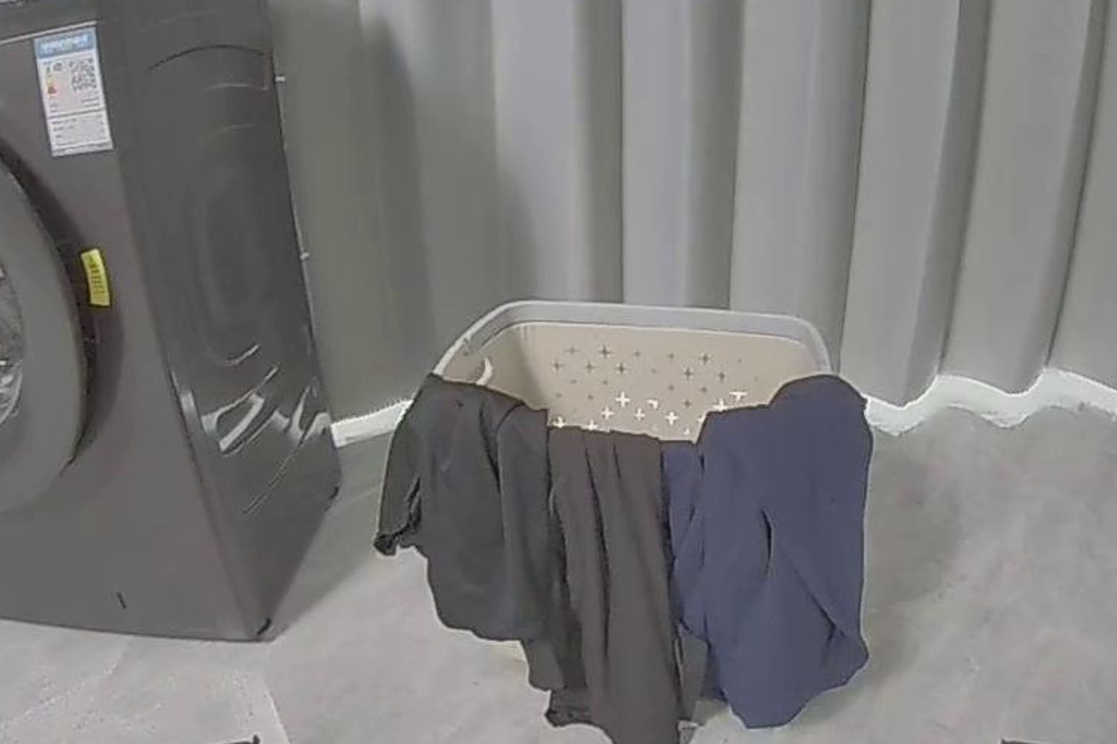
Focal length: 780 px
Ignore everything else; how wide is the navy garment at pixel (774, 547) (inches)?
6.8 in
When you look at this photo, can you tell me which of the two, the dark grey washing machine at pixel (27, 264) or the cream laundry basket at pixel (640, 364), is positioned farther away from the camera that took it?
the cream laundry basket
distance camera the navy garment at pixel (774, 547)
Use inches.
26.1 in
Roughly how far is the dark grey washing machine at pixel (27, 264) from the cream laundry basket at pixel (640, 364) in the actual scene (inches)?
26.3 in
